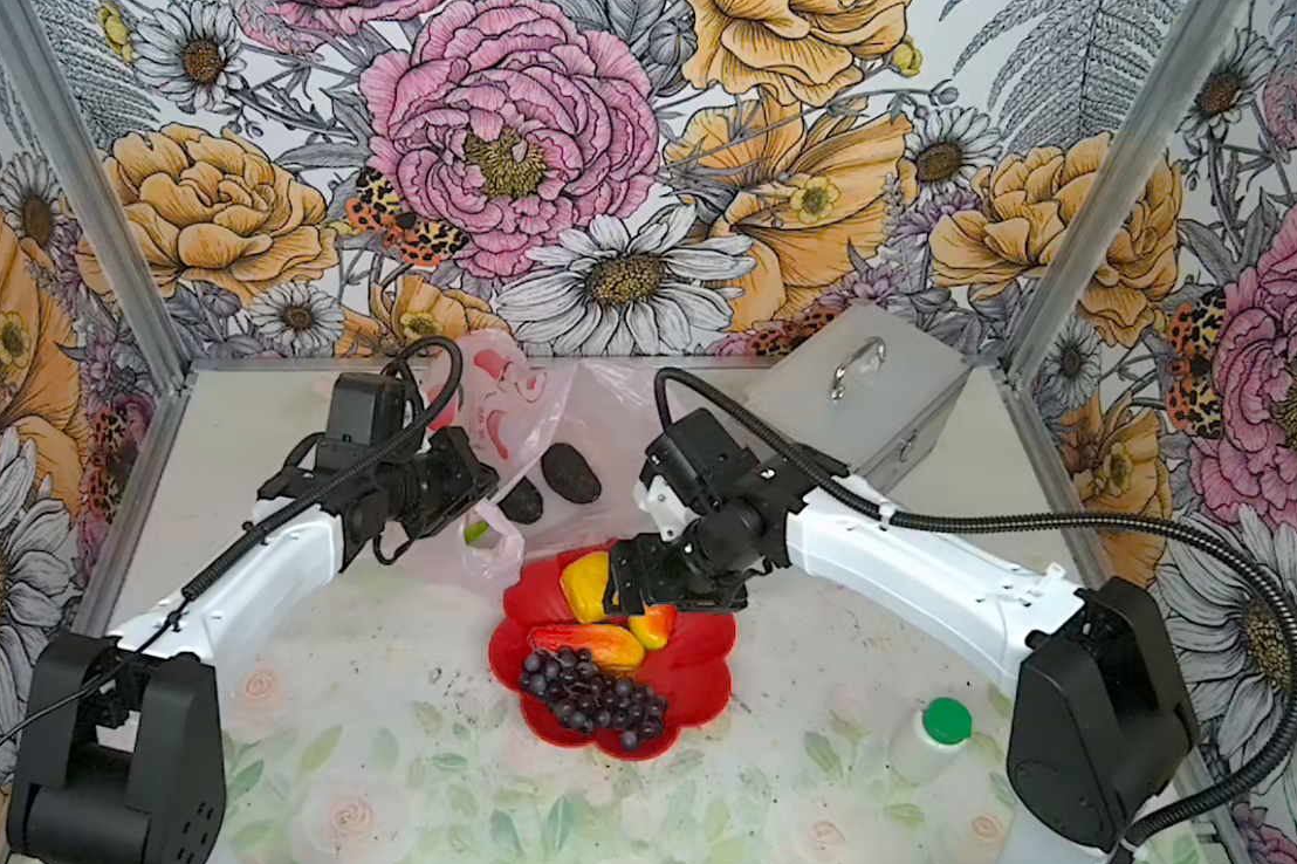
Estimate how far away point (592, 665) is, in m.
0.892
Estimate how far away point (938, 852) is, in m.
0.824
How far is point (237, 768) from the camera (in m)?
0.880
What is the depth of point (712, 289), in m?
1.203
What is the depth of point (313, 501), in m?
0.612
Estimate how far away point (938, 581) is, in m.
0.537
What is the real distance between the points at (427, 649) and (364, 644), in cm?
7.0
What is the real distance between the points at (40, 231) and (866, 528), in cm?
91.8
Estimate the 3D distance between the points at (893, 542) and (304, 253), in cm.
86.1
